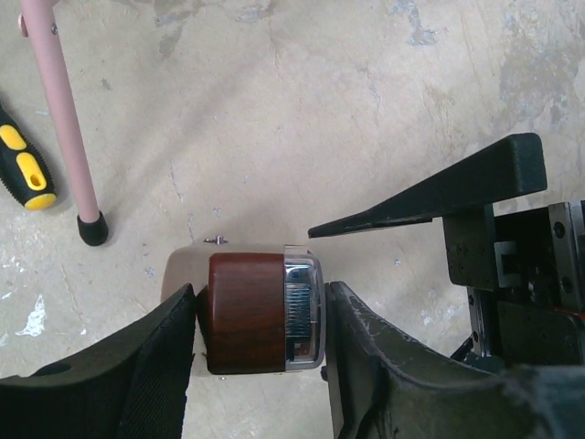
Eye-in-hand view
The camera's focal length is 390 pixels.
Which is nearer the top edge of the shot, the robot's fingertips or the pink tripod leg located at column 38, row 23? the pink tripod leg located at column 38, row 23
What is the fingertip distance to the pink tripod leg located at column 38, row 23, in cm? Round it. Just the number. 17
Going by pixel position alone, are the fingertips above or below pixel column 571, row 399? above
